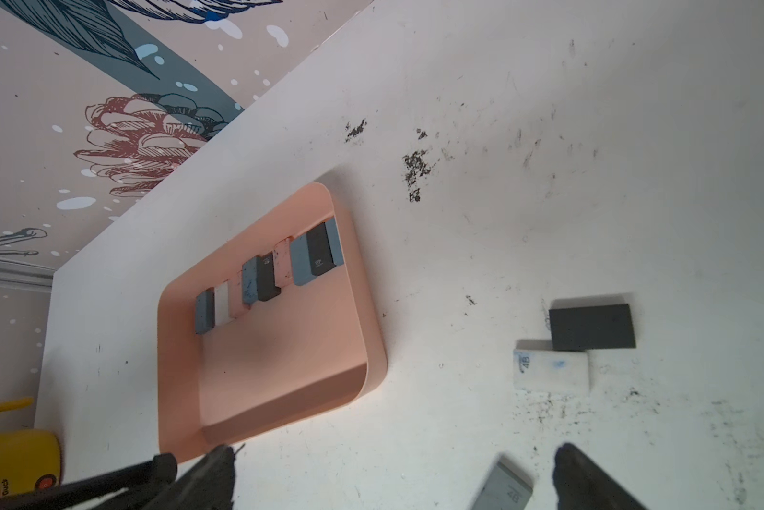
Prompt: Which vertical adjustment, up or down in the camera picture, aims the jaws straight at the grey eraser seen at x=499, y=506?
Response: down

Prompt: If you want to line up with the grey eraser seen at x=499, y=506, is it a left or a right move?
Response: right

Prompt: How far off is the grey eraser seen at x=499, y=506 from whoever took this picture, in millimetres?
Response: 207

